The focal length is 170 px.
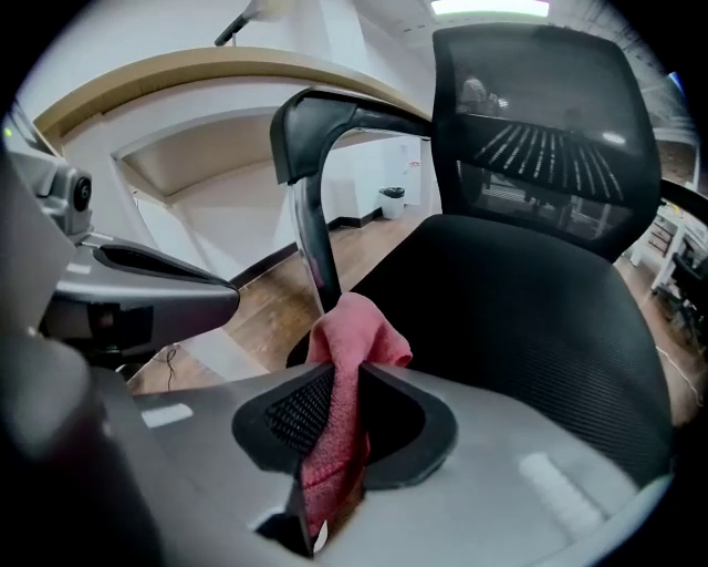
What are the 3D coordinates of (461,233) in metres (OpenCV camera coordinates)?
(0.217, -0.096, 0.287)

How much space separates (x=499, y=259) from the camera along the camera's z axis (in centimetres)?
21.3

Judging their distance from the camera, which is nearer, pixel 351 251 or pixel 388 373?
pixel 388 373

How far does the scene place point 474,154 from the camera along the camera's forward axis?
23.7 centimetres

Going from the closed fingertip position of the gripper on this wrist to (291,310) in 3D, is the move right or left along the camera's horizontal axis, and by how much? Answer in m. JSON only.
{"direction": "left", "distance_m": 0.319}

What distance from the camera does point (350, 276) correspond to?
102.6 cm

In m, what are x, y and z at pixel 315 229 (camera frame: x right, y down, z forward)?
(-0.033, -0.049, 0.151)

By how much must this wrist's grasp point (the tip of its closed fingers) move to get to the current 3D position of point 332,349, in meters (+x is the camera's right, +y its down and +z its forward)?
(-0.006, -0.007, 0.004)

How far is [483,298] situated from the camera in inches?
6.69

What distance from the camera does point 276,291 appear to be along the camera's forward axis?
1027 mm

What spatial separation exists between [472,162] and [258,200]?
1.238m

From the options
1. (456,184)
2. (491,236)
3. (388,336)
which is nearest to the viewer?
(388,336)

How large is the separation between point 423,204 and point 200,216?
1271mm

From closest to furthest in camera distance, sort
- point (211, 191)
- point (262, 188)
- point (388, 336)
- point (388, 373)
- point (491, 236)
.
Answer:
point (388, 373)
point (388, 336)
point (491, 236)
point (211, 191)
point (262, 188)

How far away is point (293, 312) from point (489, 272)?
0.850 m

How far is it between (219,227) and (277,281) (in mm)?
534

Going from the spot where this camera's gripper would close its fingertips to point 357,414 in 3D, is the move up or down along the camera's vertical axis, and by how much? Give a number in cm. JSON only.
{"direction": "down", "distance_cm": 3.5}

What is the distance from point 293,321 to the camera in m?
0.808

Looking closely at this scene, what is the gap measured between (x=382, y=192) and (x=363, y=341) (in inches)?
70.88

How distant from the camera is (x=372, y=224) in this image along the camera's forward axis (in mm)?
1646

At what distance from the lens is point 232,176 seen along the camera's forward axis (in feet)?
2.720

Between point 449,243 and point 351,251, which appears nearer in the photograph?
point 449,243

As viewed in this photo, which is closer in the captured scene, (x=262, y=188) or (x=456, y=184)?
(x=456, y=184)

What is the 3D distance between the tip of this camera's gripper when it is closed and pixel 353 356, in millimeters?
9

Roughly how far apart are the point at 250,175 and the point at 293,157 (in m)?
1.194

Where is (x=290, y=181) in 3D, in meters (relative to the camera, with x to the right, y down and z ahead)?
(-0.049, -0.081, 0.118)

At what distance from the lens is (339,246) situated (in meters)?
1.362
